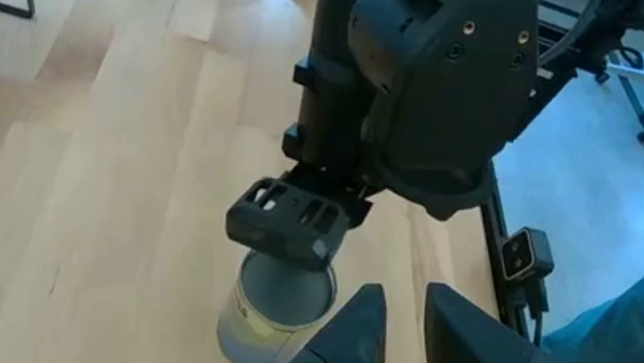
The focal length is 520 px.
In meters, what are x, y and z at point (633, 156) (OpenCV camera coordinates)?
(1.453, -0.116, 2.314)

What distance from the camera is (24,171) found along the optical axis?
443 millimetres

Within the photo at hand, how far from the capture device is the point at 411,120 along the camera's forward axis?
0.20m

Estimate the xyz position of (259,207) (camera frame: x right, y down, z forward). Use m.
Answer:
(-0.032, 0.014, 0.268)

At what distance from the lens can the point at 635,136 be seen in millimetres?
2436

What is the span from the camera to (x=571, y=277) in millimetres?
1726

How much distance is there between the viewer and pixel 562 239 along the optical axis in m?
1.82

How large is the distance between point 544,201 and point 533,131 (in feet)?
1.29

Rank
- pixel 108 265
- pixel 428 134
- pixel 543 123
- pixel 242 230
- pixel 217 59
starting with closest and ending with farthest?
pixel 428 134 → pixel 242 230 → pixel 108 265 → pixel 217 59 → pixel 543 123

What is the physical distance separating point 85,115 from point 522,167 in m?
1.82

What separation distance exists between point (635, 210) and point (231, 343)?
2.19m

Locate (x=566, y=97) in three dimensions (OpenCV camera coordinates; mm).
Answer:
(1186, -403, 2443)

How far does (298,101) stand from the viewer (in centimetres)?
59.6

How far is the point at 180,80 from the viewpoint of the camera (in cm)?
56.0

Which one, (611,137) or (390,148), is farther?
(611,137)

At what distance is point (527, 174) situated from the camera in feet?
6.54

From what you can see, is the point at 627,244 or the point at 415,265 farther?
the point at 627,244

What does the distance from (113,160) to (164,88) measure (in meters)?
0.11

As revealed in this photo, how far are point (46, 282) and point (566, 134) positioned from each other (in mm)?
2286

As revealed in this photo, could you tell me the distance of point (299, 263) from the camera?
25.7cm

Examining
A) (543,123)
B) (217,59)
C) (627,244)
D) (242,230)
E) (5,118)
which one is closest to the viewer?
(242,230)

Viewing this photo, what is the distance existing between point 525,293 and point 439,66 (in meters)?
0.38

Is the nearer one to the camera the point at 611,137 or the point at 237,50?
the point at 237,50
